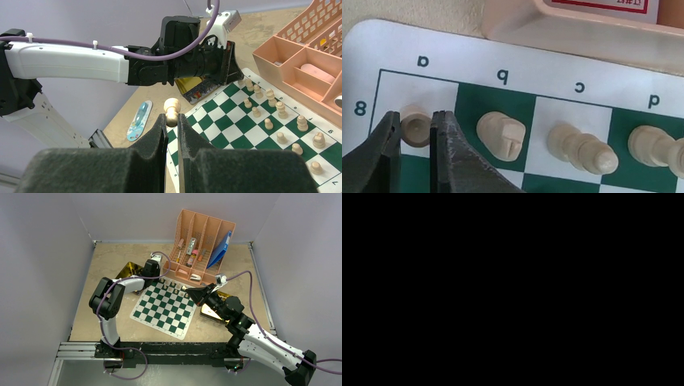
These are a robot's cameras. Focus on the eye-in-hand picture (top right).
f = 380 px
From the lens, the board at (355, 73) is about 16.2 cm away.
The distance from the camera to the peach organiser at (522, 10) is 10.0 cm.
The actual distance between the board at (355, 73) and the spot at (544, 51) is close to 8.9 cm.
